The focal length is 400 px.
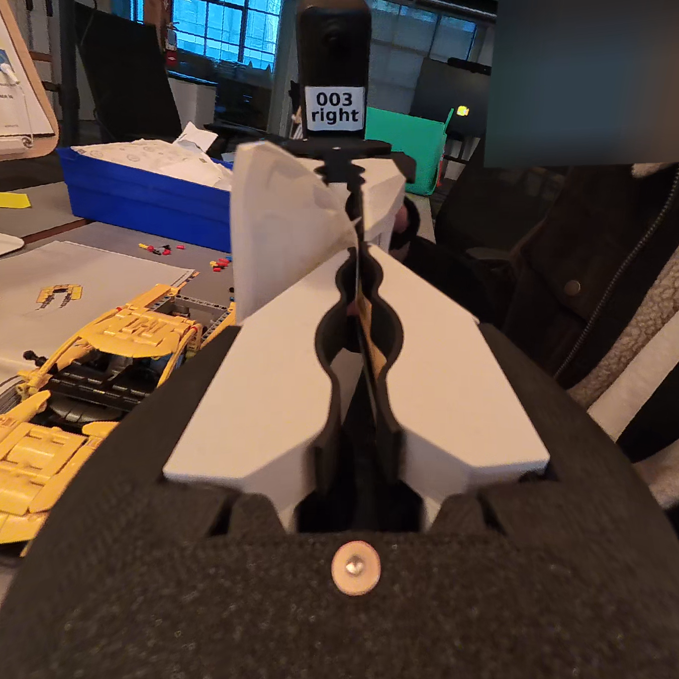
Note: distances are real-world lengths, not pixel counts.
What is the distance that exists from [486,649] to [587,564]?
0.019m

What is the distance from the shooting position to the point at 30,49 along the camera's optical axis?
4045 mm

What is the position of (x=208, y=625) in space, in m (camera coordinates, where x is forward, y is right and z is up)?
(0.051, -0.014, -0.031)

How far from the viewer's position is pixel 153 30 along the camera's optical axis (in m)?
1.442

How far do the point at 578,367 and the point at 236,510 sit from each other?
0.313 metres

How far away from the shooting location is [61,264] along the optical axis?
51.6 cm

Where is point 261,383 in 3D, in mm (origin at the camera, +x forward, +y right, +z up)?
(83, -15, -8)

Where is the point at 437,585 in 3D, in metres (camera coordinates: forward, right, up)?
(0.052, 0.012, -0.029)

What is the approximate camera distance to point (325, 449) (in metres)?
0.073

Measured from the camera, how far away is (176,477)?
0.069 meters

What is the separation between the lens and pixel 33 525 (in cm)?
23.4

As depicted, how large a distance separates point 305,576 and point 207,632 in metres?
0.011

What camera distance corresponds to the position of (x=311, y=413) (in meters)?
0.077

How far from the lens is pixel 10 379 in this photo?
1.030 feet

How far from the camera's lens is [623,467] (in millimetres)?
66
